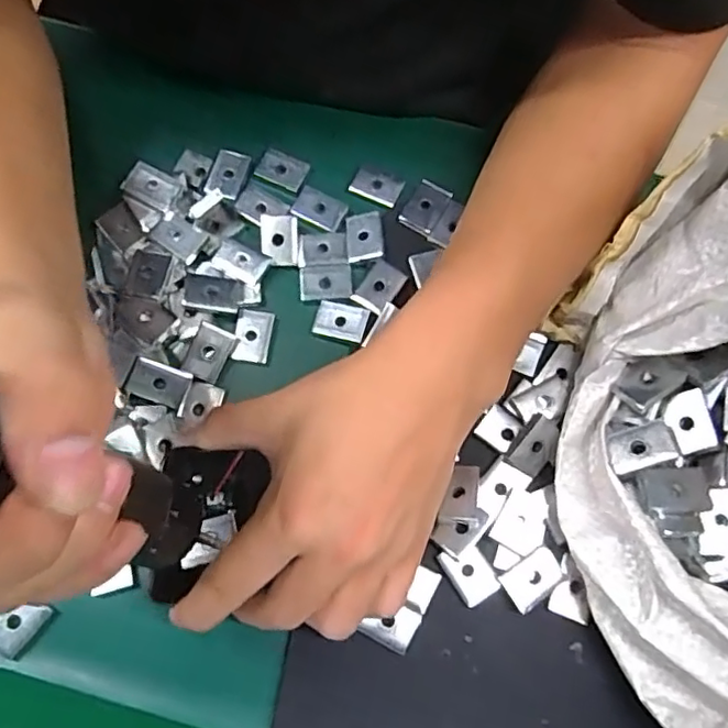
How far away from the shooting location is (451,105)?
385 mm

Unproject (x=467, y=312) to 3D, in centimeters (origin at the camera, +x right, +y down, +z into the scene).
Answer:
(4.2, -2.1, 26.0)

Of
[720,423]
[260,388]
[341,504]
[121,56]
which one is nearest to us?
[341,504]

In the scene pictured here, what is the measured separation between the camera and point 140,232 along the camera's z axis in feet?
1.148

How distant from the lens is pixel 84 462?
0.147m

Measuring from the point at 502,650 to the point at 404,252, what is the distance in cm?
20.7

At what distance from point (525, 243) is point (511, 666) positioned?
0.195 meters

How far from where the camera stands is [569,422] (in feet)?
1.013

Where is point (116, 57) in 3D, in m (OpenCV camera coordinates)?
(-0.154, -0.191, 0.397)

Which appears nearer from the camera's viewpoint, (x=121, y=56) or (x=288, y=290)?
(x=288, y=290)

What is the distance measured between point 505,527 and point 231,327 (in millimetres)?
175

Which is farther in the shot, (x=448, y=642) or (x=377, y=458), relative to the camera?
(x=448, y=642)

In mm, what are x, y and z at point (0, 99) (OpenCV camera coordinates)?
(-156, -113, 274)

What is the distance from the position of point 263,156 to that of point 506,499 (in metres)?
0.233

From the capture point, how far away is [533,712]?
0.960 ft

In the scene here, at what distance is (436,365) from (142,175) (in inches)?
7.98

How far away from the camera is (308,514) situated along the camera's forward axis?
0.239 meters

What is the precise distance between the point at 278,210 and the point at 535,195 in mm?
145

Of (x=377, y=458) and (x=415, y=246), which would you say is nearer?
(x=377, y=458)

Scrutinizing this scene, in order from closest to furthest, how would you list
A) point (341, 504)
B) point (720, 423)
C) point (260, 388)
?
point (341, 504)
point (720, 423)
point (260, 388)

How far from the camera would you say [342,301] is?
34.5 centimetres

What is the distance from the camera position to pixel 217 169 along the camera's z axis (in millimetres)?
365

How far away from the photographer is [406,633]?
0.978ft
